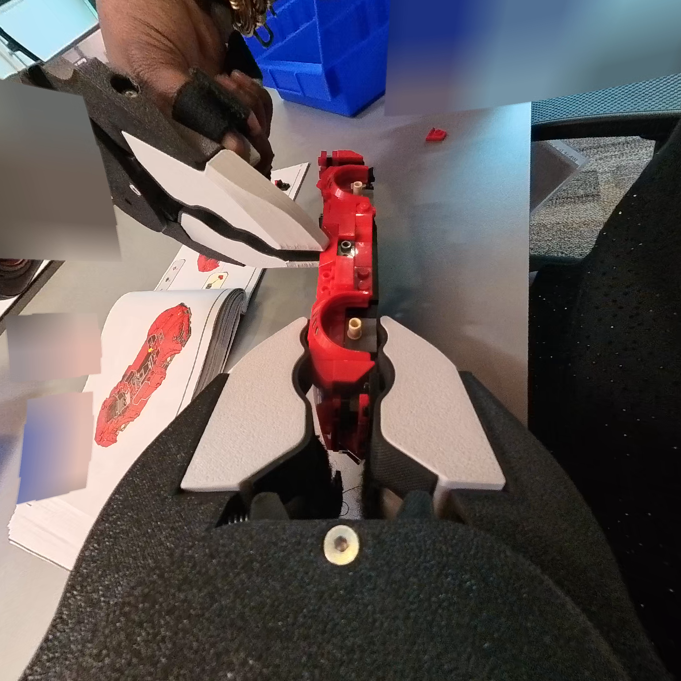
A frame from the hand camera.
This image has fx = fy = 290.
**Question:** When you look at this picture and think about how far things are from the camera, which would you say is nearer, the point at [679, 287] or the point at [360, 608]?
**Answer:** the point at [360, 608]

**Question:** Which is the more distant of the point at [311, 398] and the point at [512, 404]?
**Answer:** the point at [311, 398]

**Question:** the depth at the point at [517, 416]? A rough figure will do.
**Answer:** around 5in

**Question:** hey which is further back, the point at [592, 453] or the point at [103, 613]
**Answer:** the point at [592, 453]

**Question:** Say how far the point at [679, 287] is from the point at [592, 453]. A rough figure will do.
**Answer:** around 4in

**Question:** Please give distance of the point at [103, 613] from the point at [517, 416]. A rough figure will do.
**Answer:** around 6in

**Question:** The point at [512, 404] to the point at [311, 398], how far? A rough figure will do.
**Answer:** around 4in

